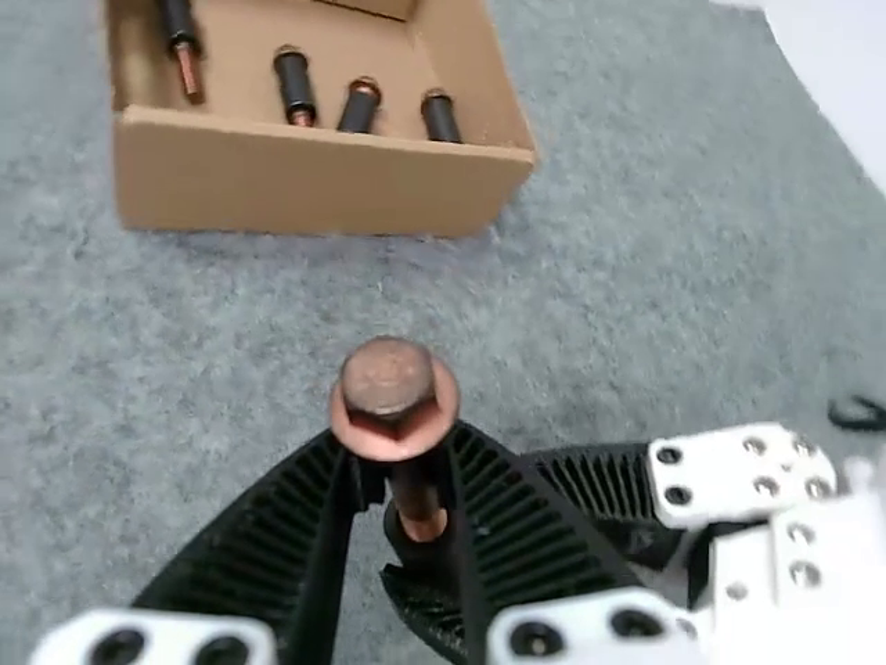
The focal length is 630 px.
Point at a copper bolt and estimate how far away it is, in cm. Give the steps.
Position in the image: (395, 402)
Edges: (332, 432), (439, 442)
Size in the image = √((439 − 332)² + (442 − 432)²) = 107 px
Physical size ≈ 1.9 cm
Depth = focal length × physical size ÷ size in the image = 630 × 1.9 ÷ 107 = 11.2 cm
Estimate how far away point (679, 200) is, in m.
0.44
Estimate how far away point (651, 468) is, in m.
0.14
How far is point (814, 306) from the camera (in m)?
0.42
